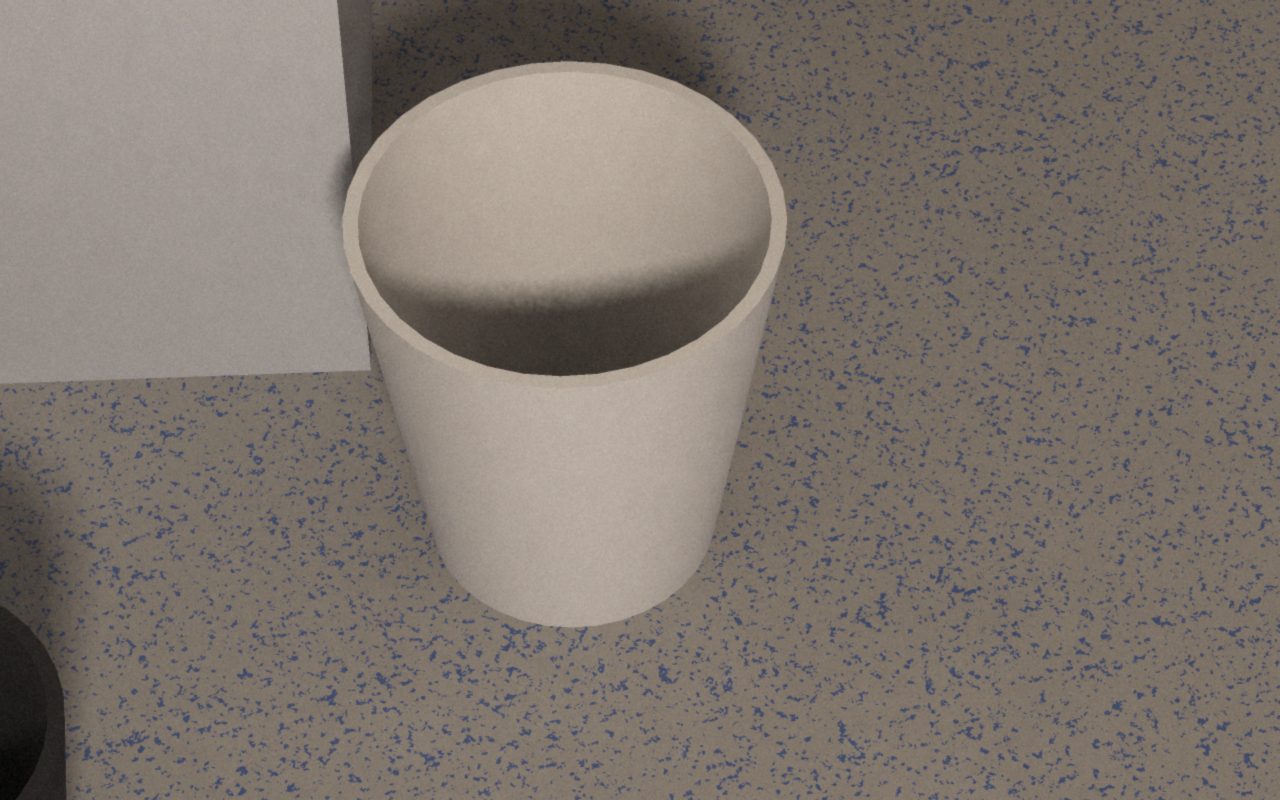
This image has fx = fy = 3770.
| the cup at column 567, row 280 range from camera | 796 millimetres. |
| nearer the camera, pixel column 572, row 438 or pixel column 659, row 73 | Pixel column 572, row 438. |
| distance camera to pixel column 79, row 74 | 757 millimetres. |
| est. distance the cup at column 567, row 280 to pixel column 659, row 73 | 109 millimetres. |
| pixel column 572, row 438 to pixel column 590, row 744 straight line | 77 millimetres. |
